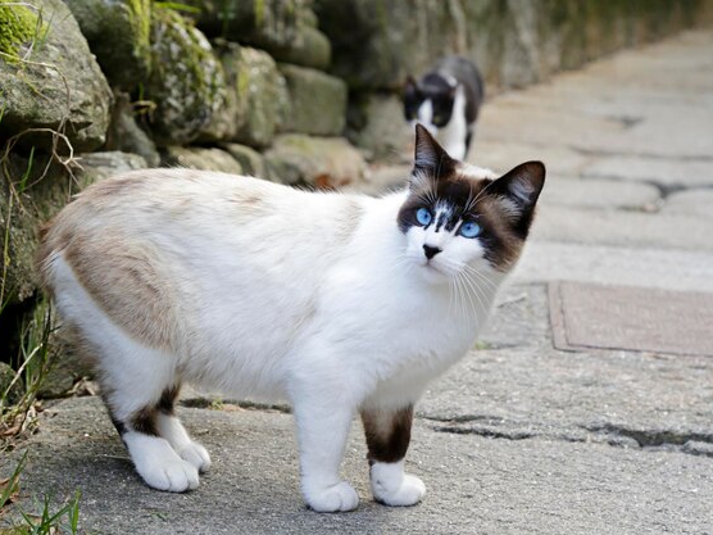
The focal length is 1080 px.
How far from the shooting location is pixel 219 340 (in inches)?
106

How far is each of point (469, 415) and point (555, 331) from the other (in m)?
0.86

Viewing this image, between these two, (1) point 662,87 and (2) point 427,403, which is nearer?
(2) point 427,403

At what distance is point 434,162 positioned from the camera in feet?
8.67

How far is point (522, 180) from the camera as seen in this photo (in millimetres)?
2541

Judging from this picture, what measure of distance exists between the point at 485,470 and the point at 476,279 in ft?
2.09

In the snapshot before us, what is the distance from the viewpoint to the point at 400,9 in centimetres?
705

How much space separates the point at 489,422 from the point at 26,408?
1.36 metres

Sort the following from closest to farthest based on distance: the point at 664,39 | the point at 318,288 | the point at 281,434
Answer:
1. the point at 318,288
2. the point at 281,434
3. the point at 664,39

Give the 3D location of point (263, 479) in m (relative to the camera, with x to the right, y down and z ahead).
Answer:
(-0.24, 0.55, 2.81)

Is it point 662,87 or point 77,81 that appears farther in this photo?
point 662,87

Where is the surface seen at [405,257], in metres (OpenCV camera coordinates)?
(0.12, -0.02, 2.56)

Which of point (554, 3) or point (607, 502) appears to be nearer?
point (607, 502)

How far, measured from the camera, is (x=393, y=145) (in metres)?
7.06

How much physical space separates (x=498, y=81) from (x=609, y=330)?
573 centimetres

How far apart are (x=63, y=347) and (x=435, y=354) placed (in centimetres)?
119

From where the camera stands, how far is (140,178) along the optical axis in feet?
9.36

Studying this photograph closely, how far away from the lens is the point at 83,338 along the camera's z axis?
2728 mm

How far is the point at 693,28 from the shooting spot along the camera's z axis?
1469 centimetres

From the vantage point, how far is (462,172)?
2.65 m

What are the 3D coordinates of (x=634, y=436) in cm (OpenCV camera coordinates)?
(83, 51, 324)

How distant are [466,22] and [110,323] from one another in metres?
6.44

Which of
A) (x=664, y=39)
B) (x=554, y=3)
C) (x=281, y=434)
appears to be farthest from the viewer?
(x=664, y=39)
